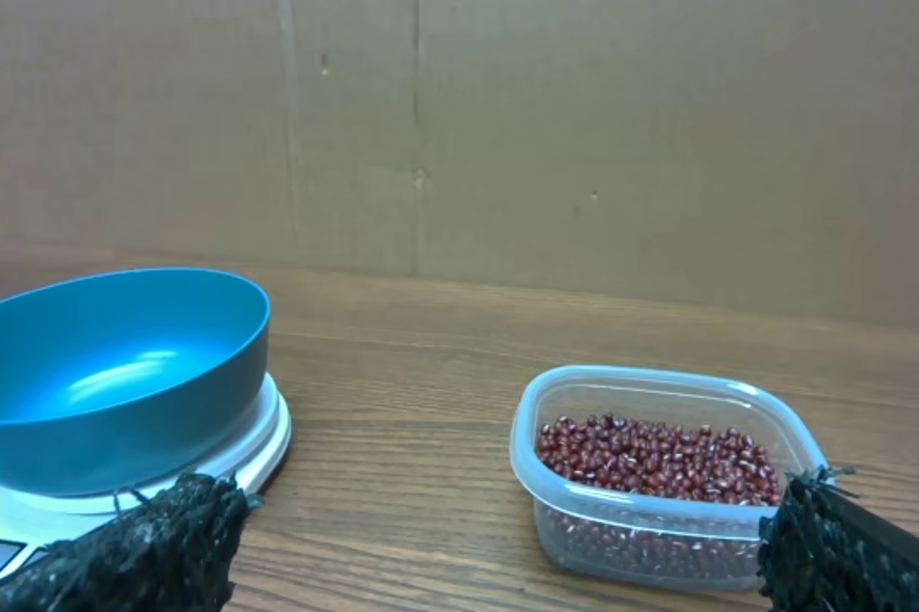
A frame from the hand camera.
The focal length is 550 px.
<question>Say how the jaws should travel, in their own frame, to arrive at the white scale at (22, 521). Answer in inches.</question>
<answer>Move the gripper 9.9 in to the left, 5.8 in down and 5.3 in forward.</answer>
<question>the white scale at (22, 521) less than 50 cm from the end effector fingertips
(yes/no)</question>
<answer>Yes</answer>
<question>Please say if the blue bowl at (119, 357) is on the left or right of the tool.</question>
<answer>Left, judging by the image.</answer>
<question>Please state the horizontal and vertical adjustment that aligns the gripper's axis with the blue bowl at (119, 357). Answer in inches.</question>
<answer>The in-plane displacement from the gripper axis to the blue bowl at (119, 357) amounts to 10.5 in to the left and 4.6 in down.</answer>
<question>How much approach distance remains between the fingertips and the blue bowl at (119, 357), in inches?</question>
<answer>Close to 9.7 in.</answer>
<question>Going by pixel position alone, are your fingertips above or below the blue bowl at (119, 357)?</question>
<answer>The fingertips appear below the blue bowl at (119, 357) in the shot.</answer>
